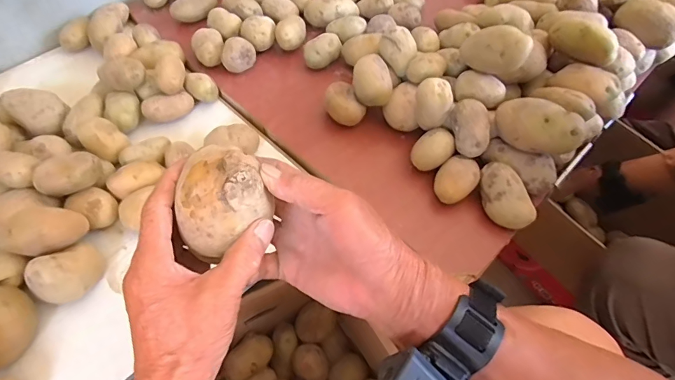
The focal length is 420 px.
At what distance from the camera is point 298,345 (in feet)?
2.454

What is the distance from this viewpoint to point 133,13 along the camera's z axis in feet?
2.451

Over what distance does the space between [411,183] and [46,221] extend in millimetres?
433

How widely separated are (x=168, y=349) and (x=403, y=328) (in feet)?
0.519

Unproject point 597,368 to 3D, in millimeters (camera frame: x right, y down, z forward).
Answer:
(172, 117, 292)

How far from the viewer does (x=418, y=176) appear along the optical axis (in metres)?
0.561

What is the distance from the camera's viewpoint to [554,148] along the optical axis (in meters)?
0.500

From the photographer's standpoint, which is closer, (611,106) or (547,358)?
(547,358)

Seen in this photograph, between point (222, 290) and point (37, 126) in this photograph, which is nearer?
point (222, 290)

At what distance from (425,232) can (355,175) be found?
0.118 m

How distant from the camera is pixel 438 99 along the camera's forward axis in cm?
52.7

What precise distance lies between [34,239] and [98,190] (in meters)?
0.095

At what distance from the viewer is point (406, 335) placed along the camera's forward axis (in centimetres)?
30.6

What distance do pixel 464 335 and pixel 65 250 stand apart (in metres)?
0.438

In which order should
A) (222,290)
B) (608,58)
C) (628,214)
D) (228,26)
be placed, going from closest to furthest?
(222,290), (608,58), (228,26), (628,214)

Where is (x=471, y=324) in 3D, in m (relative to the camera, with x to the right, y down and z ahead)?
(0.089, 0.089, 0.289)

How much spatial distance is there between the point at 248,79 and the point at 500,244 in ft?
1.452

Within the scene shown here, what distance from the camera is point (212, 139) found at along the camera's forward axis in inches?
22.03

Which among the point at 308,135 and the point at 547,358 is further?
the point at 308,135

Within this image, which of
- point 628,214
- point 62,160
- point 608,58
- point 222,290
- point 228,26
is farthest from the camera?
point 628,214

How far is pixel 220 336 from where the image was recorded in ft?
0.901

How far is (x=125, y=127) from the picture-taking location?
585mm

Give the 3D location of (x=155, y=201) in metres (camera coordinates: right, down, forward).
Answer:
(-0.129, 0.008, 0.290)
